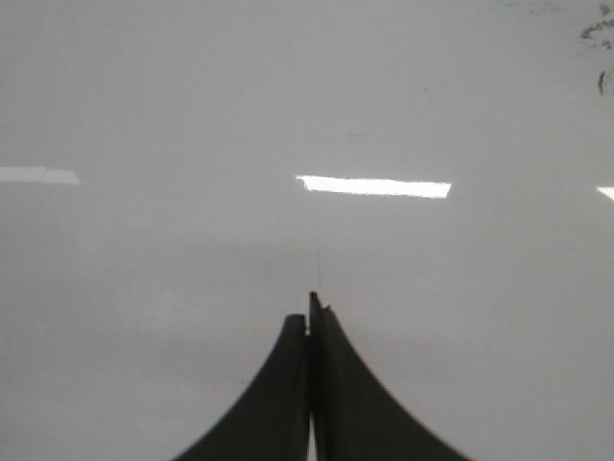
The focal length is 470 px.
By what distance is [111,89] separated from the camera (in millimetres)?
325

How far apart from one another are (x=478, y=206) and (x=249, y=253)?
15.4 cm

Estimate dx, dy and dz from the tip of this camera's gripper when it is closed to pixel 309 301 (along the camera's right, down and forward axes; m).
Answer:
(0.001, 0.023, 0.199)

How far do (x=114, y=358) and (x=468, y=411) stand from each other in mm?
239

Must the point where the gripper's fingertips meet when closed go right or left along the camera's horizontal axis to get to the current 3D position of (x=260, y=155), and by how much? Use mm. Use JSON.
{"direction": "left", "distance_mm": 32}

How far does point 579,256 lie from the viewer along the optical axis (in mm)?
308

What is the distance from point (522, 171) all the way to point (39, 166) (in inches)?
12.81

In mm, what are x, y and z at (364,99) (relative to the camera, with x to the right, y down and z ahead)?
(40, -80, 315)

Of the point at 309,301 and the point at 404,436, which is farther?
the point at 309,301

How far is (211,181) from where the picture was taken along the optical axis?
0.32 m

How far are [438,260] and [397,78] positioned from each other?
0.12 meters

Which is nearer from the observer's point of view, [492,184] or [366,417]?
[366,417]

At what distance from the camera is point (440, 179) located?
312 millimetres

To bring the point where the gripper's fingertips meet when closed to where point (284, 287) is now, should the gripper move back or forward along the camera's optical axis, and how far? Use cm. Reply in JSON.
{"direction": "forward", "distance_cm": 20.1}

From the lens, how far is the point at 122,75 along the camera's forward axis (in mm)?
325

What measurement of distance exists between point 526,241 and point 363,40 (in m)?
0.17

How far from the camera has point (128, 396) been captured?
323 mm

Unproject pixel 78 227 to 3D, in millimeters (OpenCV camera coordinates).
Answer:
(-155, 5, 327)

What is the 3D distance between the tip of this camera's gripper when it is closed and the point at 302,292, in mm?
201

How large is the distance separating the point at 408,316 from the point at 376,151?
4.38 inches

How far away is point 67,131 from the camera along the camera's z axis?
32.8 cm

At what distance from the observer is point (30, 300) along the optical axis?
12.97 inches

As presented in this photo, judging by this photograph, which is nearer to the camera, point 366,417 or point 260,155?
point 366,417

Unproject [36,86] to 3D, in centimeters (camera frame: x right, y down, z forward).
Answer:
(-18.4, -9.1, 32.9)

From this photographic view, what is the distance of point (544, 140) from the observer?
0.31 metres
